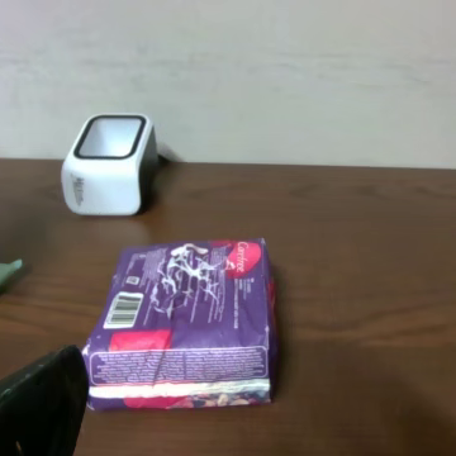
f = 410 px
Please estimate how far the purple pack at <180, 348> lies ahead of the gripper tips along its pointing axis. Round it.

12 centimetres from the fingertips.

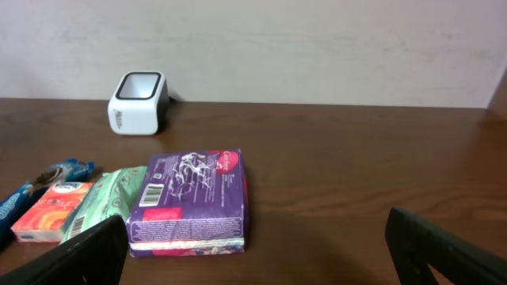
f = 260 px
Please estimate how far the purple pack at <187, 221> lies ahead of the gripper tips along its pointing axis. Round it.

12 centimetres from the fingertips.

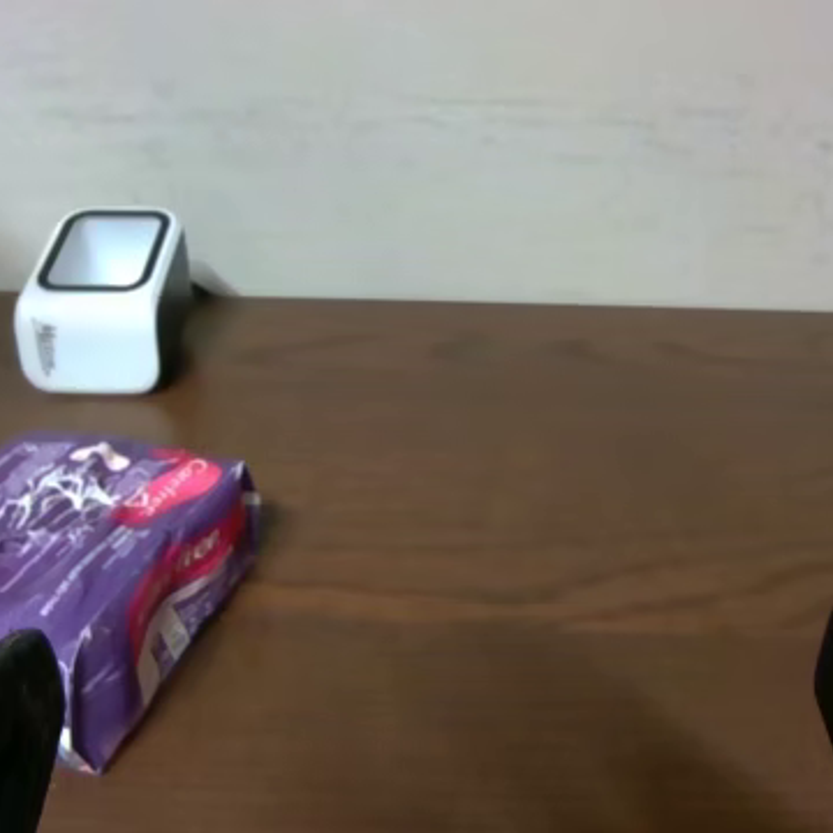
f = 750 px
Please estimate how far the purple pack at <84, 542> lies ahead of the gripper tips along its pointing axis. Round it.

16 centimetres from the fingertips.

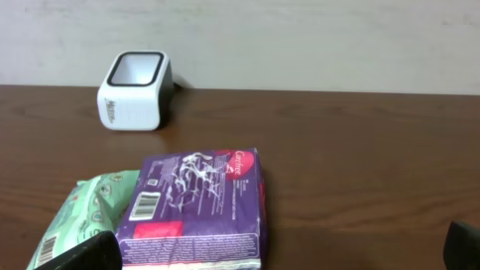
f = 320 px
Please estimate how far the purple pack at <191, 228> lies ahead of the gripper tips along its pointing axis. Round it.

12 centimetres from the fingertips.

